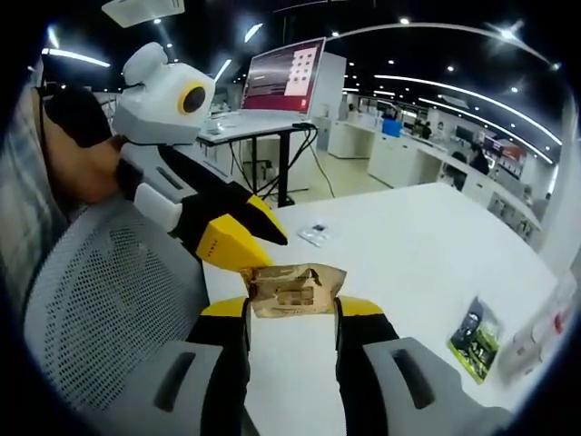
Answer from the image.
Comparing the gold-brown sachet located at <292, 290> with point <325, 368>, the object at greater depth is point <325, 368>.
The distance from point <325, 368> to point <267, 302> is 6 inches.
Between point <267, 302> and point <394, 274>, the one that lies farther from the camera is point <394, 274>.
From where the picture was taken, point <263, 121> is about 16 inches away.
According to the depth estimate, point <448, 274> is 11 inches from the camera.
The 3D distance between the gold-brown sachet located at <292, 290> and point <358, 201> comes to 17 inches.
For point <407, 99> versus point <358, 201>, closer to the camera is point <358, 201>.
